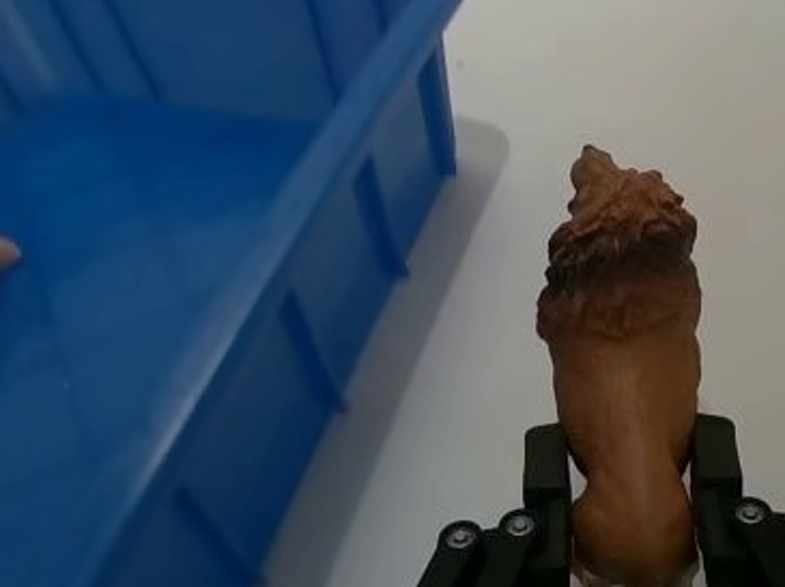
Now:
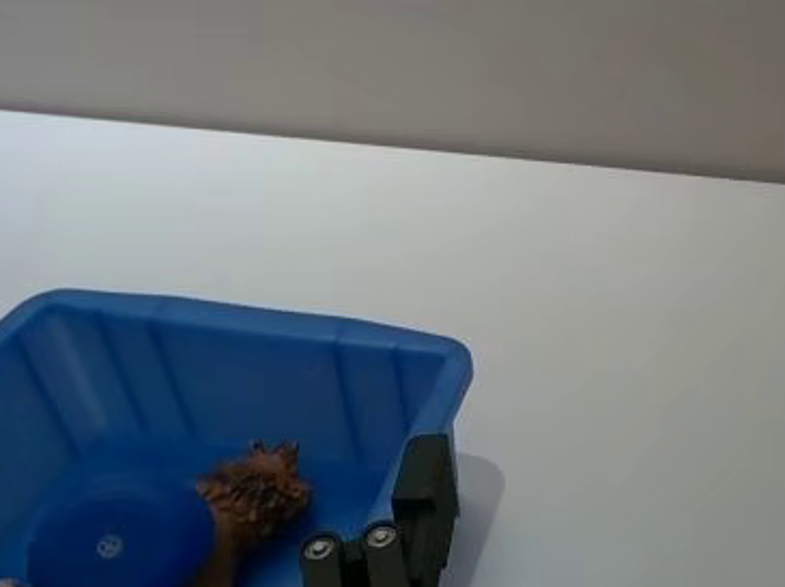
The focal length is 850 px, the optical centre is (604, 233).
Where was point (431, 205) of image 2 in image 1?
out of view
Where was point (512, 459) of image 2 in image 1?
[519, 125]
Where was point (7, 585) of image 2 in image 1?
out of view
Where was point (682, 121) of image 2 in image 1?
out of view
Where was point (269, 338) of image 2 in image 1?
out of view
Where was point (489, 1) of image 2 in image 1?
out of view
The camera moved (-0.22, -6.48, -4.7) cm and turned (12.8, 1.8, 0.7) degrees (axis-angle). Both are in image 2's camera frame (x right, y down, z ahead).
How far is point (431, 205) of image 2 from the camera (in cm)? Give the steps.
Match in image 1: out of view, so can't triangulate
Depth ≈ 50.9 cm
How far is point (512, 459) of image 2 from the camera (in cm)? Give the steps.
Match in image 1: (519, 125)
Lens distortion: small
Without the rotation = (519, 125) rotated by (-12.8, -1.8, -0.7) degrees = (492, 317)
Disparity in y = 317 - 459 = -142 px
Pixels from centre = 317 - 233 = 84 px
Depth = (focal length * move down - pixels from centre * move ahead) / disparity = (850 * (-6.48) - 84 * (-4.7)) / (-142) = (-5508 - (-394.8)) / (-142) = -5113.2 / (-142) = 36.0 cm
